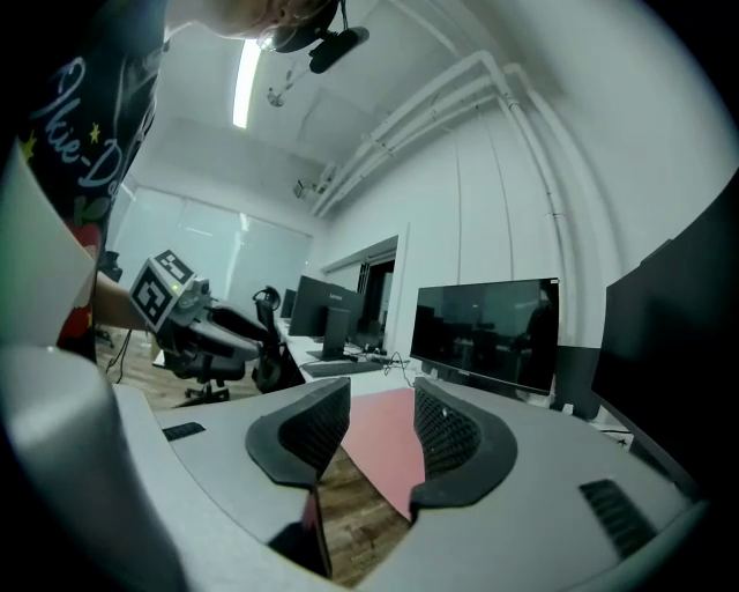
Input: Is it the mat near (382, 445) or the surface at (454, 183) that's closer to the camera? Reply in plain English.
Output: Of the surface at (454, 183) and the mat near (382, 445), the one nearer the lens is the mat near (382, 445).
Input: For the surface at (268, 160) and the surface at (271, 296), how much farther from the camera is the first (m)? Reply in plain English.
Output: With the surface at (271, 296) set to zero depth, the surface at (268, 160) sits at 1.36 m.
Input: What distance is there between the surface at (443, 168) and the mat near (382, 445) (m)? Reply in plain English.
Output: The estimated distance from the mat near (382, 445) to the surface at (443, 168) is 1.73 m.
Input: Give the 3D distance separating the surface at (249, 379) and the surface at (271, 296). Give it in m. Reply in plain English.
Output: Straight-line distance, the surface at (249, 379) to the surface at (271, 296): 1.34 m.
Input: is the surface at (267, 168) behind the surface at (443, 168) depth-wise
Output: yes
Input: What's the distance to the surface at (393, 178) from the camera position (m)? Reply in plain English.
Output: The image puts the surface at (393, 178) at a depth of 1.84 m.
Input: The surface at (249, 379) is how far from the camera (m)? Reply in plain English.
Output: The camera is separated from the surface at (249, 379) by 1.69 m.
